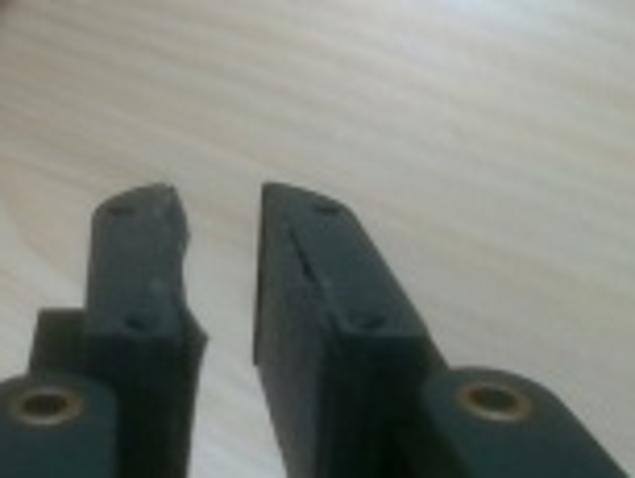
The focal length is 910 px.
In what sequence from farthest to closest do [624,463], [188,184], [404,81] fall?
[404,81] > [188,184] > [624,463]

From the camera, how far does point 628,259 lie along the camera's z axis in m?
0.231

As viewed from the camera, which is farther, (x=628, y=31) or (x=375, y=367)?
(x=628, y=31)

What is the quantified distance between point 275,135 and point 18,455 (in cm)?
18.2

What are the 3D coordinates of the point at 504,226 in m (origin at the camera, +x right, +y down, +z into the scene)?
(0.043, -0.003, 0.232)

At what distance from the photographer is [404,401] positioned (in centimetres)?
7.8

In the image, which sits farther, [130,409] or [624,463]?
[624,463]

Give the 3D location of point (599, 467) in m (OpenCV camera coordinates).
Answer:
(0.019, 0.016, 0.068)

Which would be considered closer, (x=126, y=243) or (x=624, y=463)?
(x=126, y=243)

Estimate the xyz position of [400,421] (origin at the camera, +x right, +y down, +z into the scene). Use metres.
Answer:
(0.006, 0.015, 0.078)

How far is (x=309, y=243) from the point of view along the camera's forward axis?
0.297ft

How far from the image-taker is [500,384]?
78 millimetres

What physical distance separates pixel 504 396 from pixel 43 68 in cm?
19.7

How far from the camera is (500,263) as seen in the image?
0.227m

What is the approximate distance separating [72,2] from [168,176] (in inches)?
2.68

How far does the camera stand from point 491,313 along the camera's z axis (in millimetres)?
219

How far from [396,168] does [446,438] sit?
17.1 centimetres

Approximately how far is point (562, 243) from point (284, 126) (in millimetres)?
73

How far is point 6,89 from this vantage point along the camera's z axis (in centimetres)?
23.6

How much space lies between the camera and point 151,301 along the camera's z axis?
3.07 inches

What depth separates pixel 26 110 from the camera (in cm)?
23.4

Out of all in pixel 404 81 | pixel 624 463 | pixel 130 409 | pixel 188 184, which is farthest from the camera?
pixel 404 81
